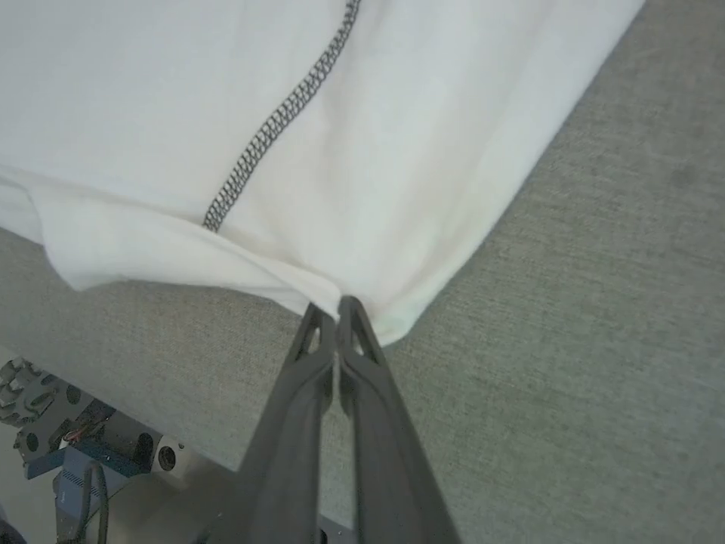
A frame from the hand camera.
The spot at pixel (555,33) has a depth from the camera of 10.1 cm.
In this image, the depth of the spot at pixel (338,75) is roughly 11.1 cm.
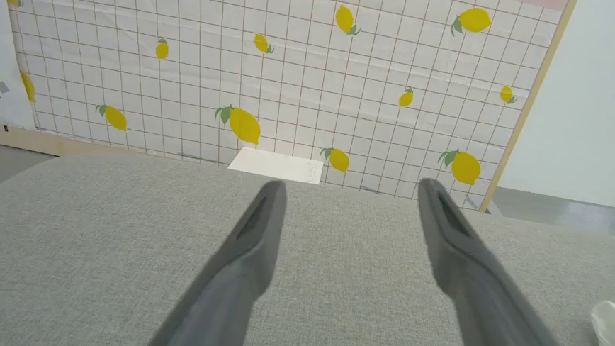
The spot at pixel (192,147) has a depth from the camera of 98.3 cm.
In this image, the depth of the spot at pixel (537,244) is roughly 35.8 cm.
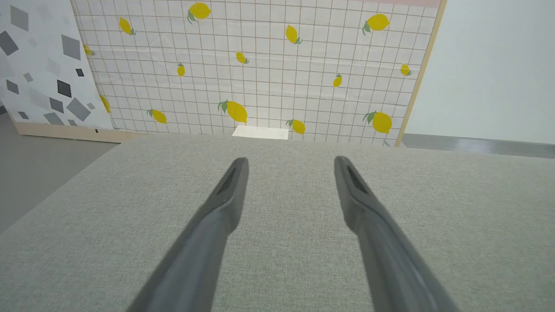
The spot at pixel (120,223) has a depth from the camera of 25.4 cm.
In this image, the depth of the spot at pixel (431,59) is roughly 92.9 cm.
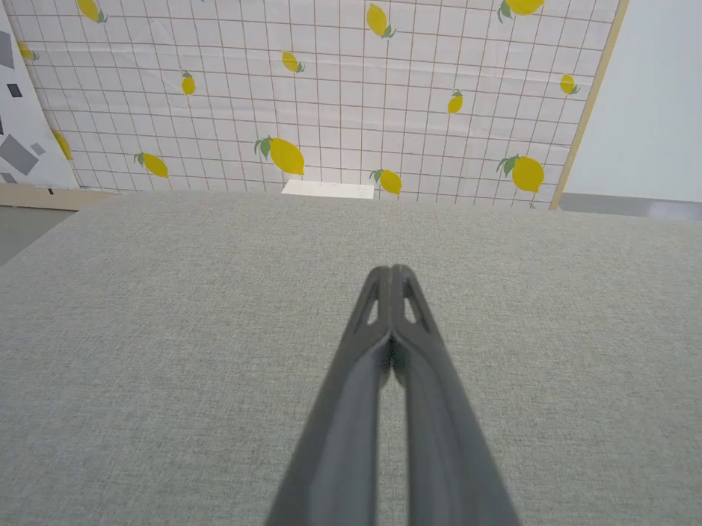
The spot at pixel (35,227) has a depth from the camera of 103.9 cm.
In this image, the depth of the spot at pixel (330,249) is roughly 32.8 cm.
